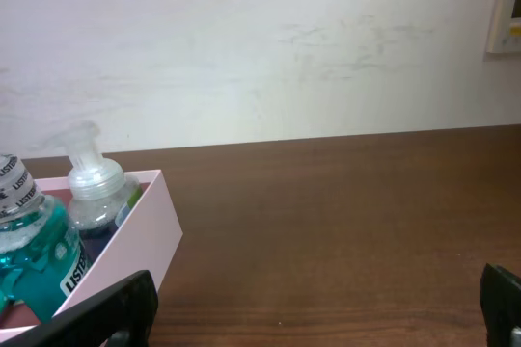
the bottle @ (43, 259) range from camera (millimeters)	208
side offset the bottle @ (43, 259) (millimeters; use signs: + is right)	-176
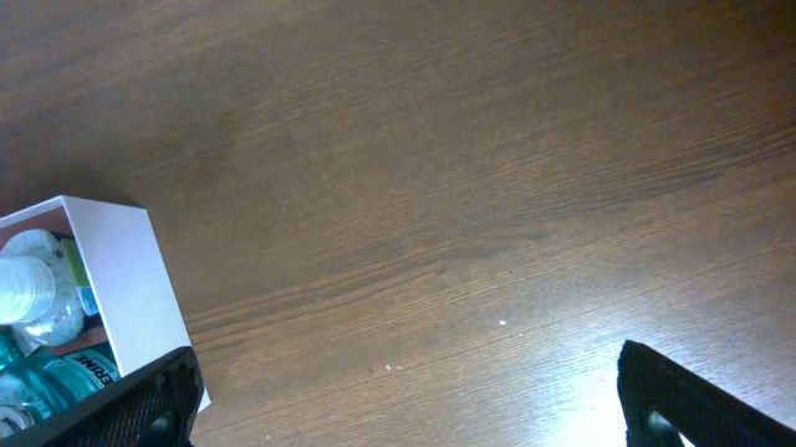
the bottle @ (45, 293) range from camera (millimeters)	259
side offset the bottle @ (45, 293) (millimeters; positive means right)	-227
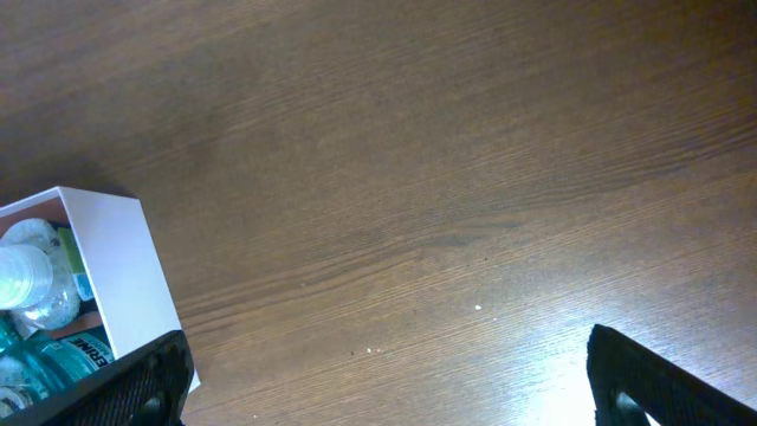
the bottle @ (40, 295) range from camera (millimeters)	257
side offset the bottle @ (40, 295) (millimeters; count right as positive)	-227
